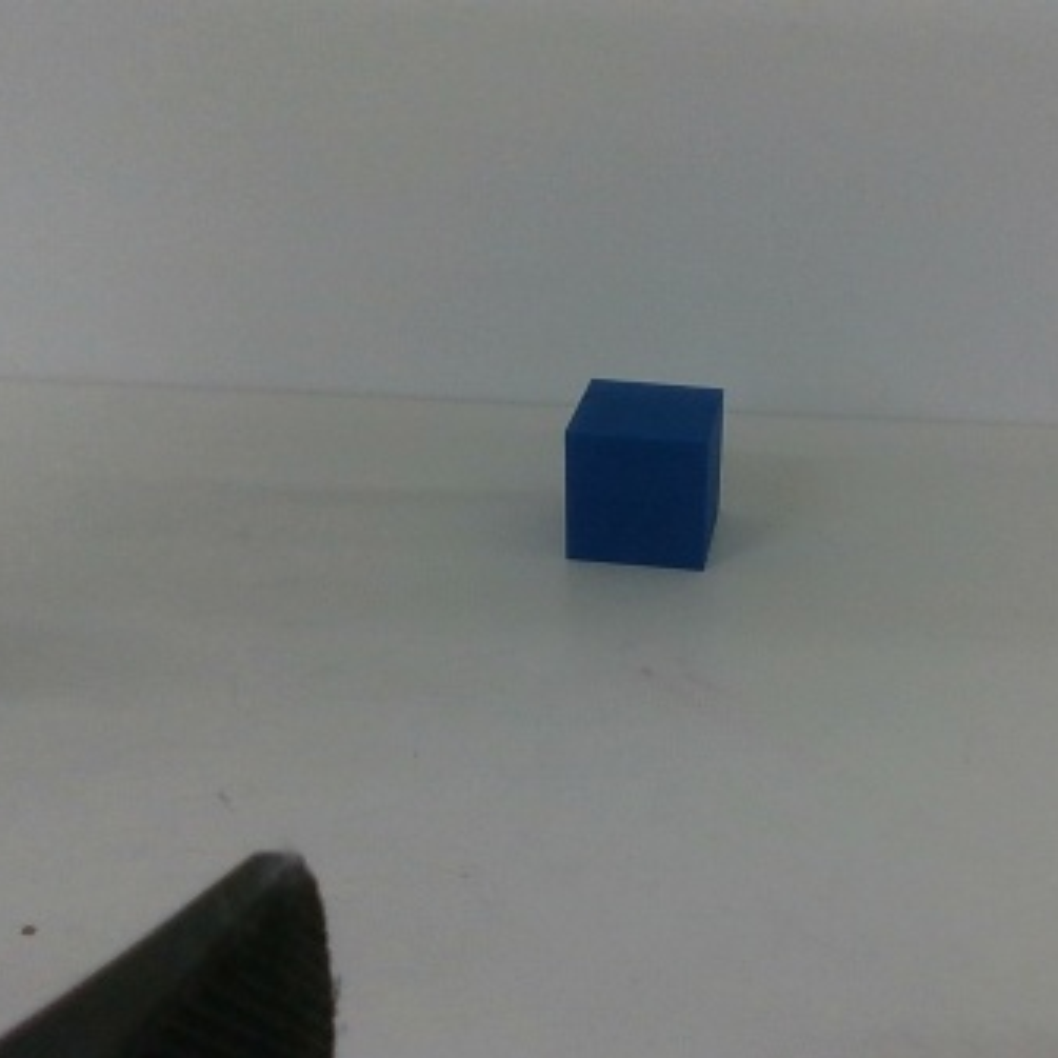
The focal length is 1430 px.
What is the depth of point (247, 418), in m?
0.604
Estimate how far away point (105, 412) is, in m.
0.604
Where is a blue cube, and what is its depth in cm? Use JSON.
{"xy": [645, 472], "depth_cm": 48.9}
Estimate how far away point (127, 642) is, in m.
0.453
